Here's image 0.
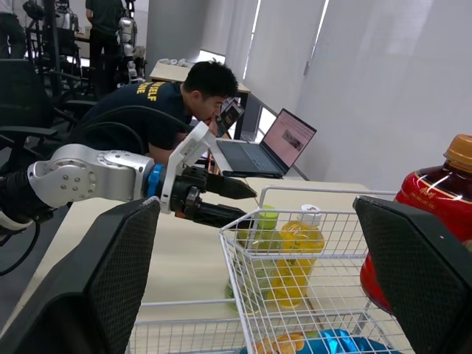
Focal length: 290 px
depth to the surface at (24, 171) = 33.1 cm
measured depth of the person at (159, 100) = 107.2 cm
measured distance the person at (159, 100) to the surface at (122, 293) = 108.5 cm
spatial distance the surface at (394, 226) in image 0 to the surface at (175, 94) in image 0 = 109.5 cm
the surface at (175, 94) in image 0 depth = 108.7 cm
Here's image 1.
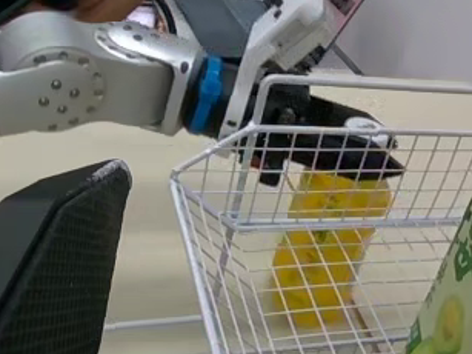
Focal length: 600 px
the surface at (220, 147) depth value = 32.9 cm
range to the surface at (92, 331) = 8.7 cm
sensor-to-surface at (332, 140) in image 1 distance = 36.0 cm
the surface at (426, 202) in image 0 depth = 21.4 cm
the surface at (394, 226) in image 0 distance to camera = 7.9 cm
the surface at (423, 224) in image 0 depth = 7.1 cm
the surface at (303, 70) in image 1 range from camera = 35.9 cm
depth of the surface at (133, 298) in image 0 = 7.5 cm
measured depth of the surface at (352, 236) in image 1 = 40.6 cm
